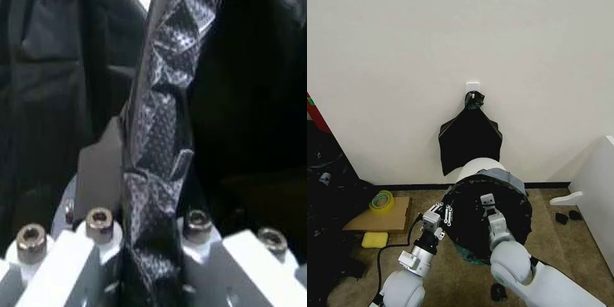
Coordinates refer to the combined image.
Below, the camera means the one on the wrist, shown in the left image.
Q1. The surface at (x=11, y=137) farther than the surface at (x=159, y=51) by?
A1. About 26.3 centimetres.

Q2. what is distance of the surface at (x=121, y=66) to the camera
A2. About 40.1 centimetres.

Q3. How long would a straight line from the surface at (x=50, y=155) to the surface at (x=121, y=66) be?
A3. About 12.1 centimetres.

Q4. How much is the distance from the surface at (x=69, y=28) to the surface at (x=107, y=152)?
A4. About 31.4 centimetres.

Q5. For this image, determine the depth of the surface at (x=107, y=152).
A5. About 11.3 centimetres.

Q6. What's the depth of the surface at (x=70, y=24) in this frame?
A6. About 39.3 centimetres.

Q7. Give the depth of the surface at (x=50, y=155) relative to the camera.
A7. About 40.3 centimetres.

